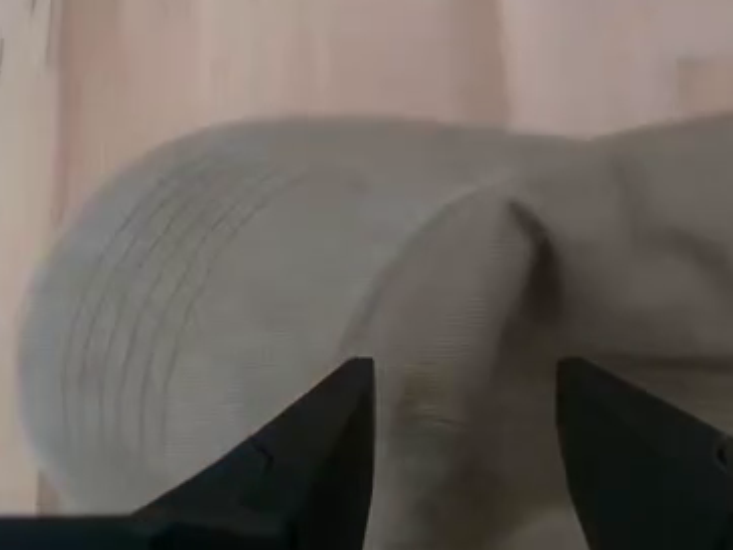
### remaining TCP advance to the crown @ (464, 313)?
1.4 cm

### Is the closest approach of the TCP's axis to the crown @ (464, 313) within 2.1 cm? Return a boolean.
True

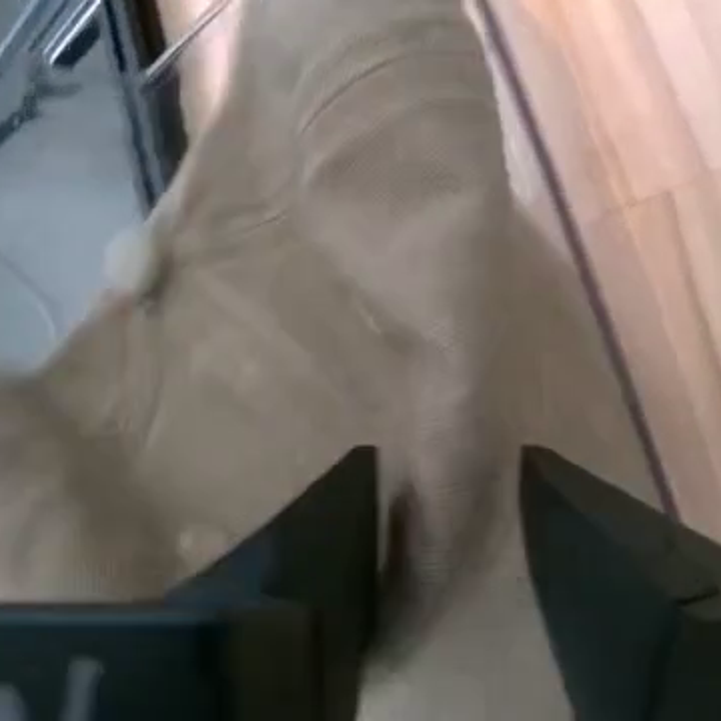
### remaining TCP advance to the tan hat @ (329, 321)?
4.1 cm

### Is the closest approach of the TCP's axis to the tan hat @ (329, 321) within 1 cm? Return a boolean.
False

